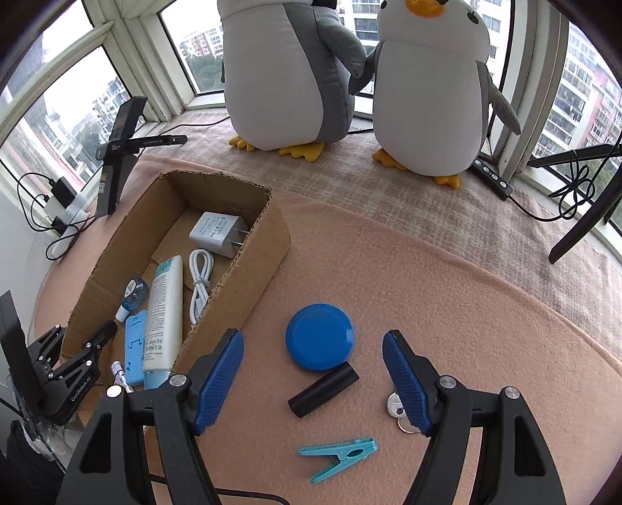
**Looking at the picture, what's the actual width of the blue disc? No need to be exact.**
roughly 5 centimetres

**Estimate depth: the black cylinder. No need to be exact.**
roughly 15 centimetres

**Say which is more distant from the camera: the blue disc or the white charger.**
the white charger

**what's the real distance the teal clothespin near (338, 455) to the white lotion tube near (165, 311)
No need to be exact.**
roughly 17 centimetres

**Measure the white charger near (218, 231) to the cardboard box near (272, 241), straight line. No need to be exact.**
roughly 6 centimetres

**Kindly provide the distance between the black cylinder near (323, 389) and the blue phone stand near (134, 350). No need to be exact.**
roughly 19 centimetres

